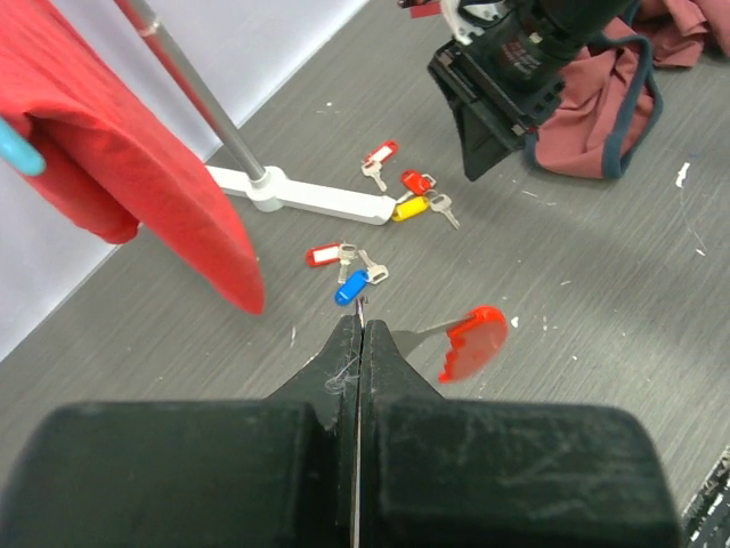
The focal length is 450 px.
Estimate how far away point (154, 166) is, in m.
0.26
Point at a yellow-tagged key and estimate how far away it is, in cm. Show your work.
Location: (412, 208)
Edges: (392, 216), (428, 200)
Size in the image = √((428 - 392)² + (216 - 200)²) = 39 px
Physical size ≈ 4.6 cm
Distance = focal length · physical size / size in the image = 450 · 4.6 / 39 = 53.1 cm
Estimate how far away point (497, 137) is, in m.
0.37
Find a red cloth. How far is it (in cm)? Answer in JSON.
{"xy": [120, 171], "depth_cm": 24.5}
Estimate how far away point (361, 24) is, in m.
0.72
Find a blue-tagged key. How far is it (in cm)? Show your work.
Location: (354, 285)
Edges: (337, 303), (366, 271)
Size in the image = √((366 - 337)² + (303 - 271)²) = 43 px
Physical size ≈ 4.9 cm
Distance = focal length · physical size / size in the image = 450 · 4.9 / 43 = 51.3 cm
